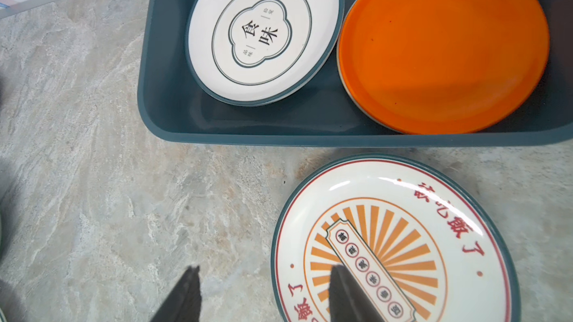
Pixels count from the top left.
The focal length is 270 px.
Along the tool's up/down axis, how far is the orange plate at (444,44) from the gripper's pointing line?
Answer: 42 mm up
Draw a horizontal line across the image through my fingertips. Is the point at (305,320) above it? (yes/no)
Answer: No
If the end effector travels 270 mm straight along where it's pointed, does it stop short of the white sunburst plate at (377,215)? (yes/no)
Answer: No
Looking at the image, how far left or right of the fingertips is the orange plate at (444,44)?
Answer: 164 mm right
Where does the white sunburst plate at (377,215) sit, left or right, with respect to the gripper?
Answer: Right
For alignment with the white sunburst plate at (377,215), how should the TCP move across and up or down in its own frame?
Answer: 108 mm right, 85 mm down
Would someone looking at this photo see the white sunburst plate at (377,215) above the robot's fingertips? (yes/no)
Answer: Yes
